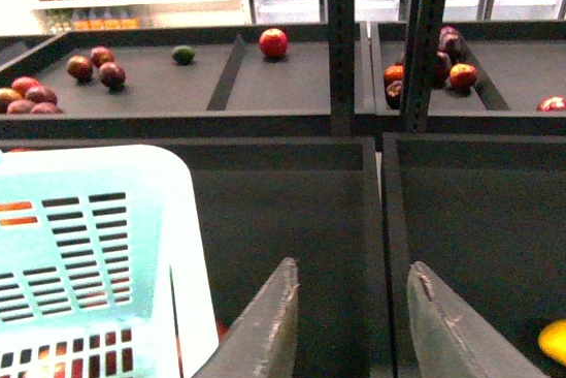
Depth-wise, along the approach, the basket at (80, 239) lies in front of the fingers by 20.7 centimeters.
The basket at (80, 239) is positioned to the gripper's left.
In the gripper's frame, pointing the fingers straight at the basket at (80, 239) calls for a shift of 21.6 centimeters left and 15.1 centimeters down.
